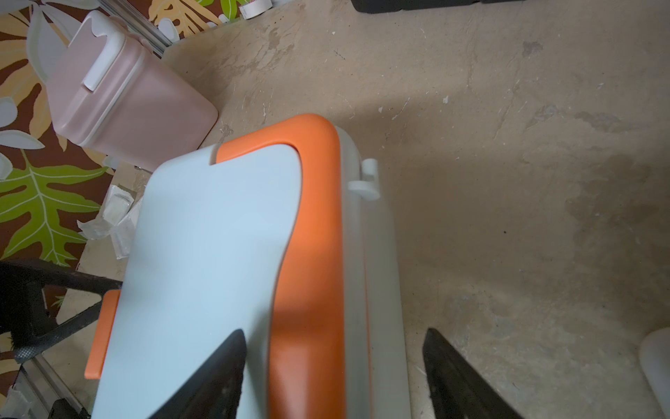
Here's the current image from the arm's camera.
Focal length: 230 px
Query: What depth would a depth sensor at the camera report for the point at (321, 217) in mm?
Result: 100
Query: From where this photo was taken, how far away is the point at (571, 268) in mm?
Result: 177
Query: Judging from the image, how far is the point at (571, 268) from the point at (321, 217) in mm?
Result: 204
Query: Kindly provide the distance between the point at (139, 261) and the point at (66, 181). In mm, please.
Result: 619
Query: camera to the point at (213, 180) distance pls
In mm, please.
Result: 137
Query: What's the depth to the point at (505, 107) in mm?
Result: 227
